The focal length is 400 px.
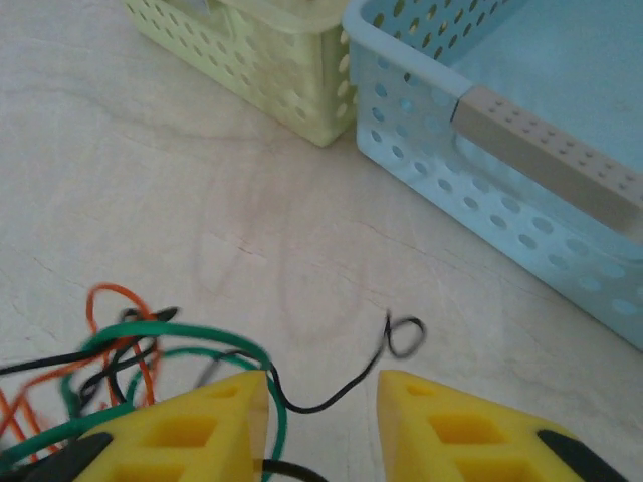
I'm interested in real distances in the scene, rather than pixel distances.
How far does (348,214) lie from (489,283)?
3.08 inches

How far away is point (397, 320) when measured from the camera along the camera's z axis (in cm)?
18.3

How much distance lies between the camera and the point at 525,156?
5.00 inches

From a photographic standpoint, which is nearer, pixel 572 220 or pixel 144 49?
pixel 572 220

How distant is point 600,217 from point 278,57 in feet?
0.491

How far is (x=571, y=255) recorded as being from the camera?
15.8 centimetres

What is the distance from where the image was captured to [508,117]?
0.414 feet

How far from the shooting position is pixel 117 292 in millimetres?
195

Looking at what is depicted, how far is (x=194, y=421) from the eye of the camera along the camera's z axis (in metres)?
0.071

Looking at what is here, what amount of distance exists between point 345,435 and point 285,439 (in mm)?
24

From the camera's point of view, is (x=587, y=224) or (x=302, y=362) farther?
(x=302, y=362)

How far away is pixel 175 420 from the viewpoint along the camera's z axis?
0.231 ft

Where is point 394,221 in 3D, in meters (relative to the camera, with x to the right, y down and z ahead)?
(0.041, -0.011, 0.208)

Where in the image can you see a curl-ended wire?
(389, 345)

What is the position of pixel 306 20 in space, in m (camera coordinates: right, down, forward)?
(-0.004, -0.090, 0.159)

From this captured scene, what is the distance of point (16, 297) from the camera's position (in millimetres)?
196

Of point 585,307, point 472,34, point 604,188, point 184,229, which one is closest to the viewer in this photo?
point 604,188

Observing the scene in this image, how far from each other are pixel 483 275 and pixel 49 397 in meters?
0.207
